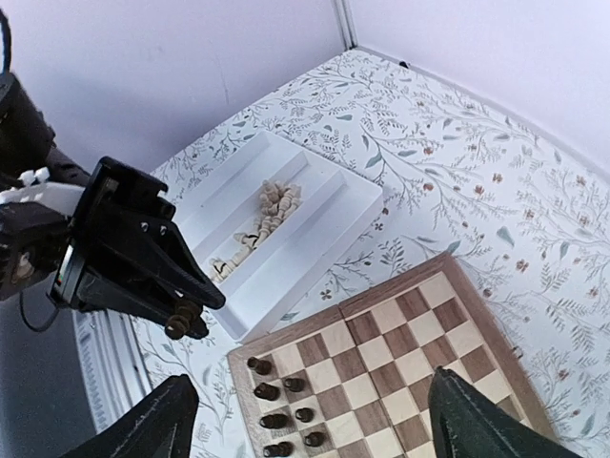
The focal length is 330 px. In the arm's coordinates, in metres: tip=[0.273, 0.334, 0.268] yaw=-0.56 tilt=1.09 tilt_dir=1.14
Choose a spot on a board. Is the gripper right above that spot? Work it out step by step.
Board: pixel (365, 355)
Spot straight below the gripper: (369, 417)
Gap right in the image ~ 0.000 m
Gap up in the image ~ 0.065 m
Image right, in the arm's axes = (cos(yaw), sin(yaw)) = (cos(-0.56), sin(-0.56)) = (0.847, -0.531)
Image up, in the arm's axes = (-sin(yaw), cos(yaw)) = (0.531, 0.847)
Move = gap right * image right + gap up * image up = 0.000 * (0.847, -0.531) + 0.065 * (0.531, 0.847) = (0.035, 0.055) m
Target = tip + move = (0.273, 0.334) + (0.035, 0.055) = (0.308, 0.389) m
Distance to move = sqrt(0.035**2 + 0.055**2) = 0.065 m
Lined up (within 0.02 m)? 0.065 >= 0.02, so no
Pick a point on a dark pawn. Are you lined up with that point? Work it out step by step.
Dark pawn: pixel (261, 366)
Spot straight below the gripper: (369, 417)
Gap right in the image ~ -0.107 m
Gap up in the image ~ 0.057 m
Image right, in the arm's axes = (cos(yaw), sin(yaw)) = (cos(-0.56), sin(-0.56)) = (0.847, -0.531)
Image up, in the arm's axes = (-sin(yaw), cos(yaw)) = (0.531, 0.847)
Move = gap right * image right + gap up * image up = -0.107 * (0.847, -0.531) + 0.057 * (0.531, 0.847) = (-0.060, 0.105) m
Target = tip + move = (0.273, 0.334) + (-0.060, 0.105) = (0.213, 0.439) m
Distance to move = sqrt((-0.060)**2 + 0.105**2) = 0.121 m
Lined up (within 0.02 m)? 0.121 >= 0.02, so no
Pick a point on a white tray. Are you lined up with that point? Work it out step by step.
White tray: pixel (341, 202)
Spot straight below the gripper: (369, 417)
Gap right in the image ~ -0.012 m
Gap up in the image ~ 0.285 m
Image right, in the arm's axes = (cos(yaw), sin(yaw)) = (cos(-0.56), sin(-0.56)) = (0.847, -0.531)
Image up, in the arm's axes = (-sin(yaw), cos(yaw)) = (0.531, 0.847)
Move = gap right * image right + gap up * image up = -0.012 * (0.847, -0.531) + 0.285 * (0.531, 0.847) = (0.141, 0.248) m
Target = tip + move = (0.273, 0.334) + (0.141, 0.248) = (0.414, 0.582) m
Distance to move = sqrt(0.141**2 + 0.248**2) = 0.285 m
Lined up (within 0.02 m)? 0.285 >= 0.02, so no
